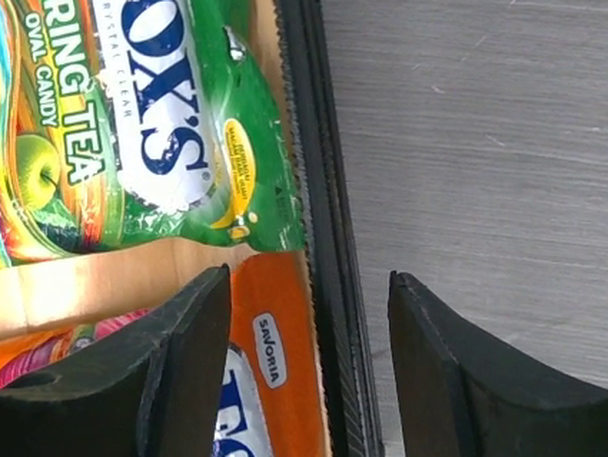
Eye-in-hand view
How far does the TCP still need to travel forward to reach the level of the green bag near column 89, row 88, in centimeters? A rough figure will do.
6

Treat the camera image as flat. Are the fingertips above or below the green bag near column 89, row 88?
below

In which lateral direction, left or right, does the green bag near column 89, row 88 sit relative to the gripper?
left

